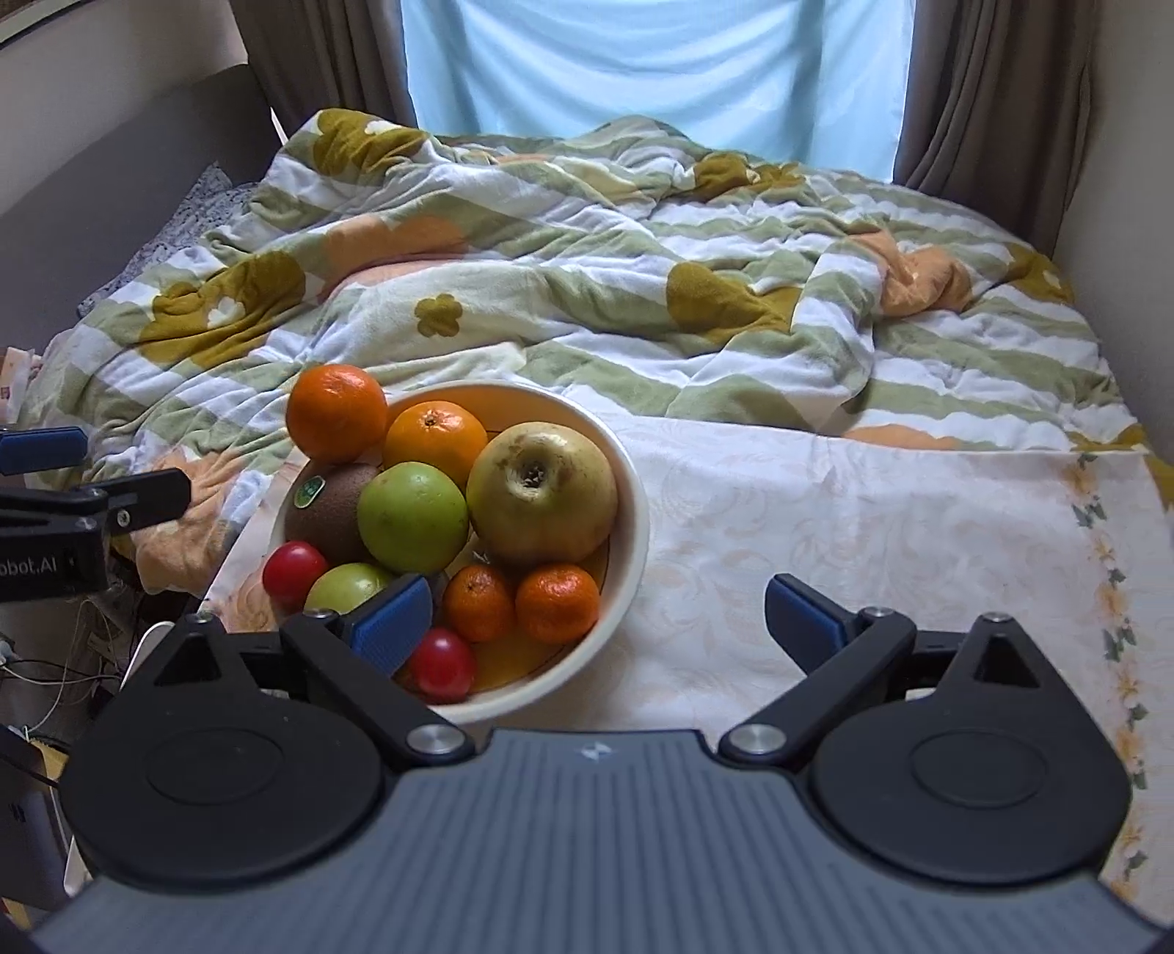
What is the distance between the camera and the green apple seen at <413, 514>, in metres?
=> 0.225m
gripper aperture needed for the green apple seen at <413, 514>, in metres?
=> 0.050m
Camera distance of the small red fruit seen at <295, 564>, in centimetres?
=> 22.5cm
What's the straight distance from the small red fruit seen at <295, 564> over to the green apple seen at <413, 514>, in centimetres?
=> 6.8cm
